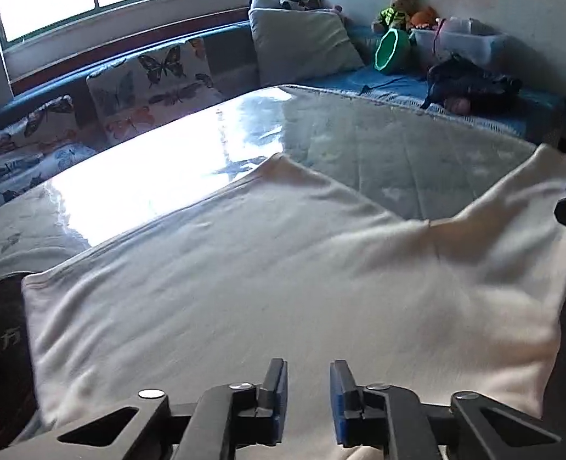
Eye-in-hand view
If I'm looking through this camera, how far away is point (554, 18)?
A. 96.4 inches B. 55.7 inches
B
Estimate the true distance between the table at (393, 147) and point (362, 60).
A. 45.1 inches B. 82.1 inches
B
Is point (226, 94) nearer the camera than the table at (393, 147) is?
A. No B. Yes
A
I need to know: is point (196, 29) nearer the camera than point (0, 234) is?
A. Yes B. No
B
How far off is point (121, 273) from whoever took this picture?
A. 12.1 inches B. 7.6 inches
A
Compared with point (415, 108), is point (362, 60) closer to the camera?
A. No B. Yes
A
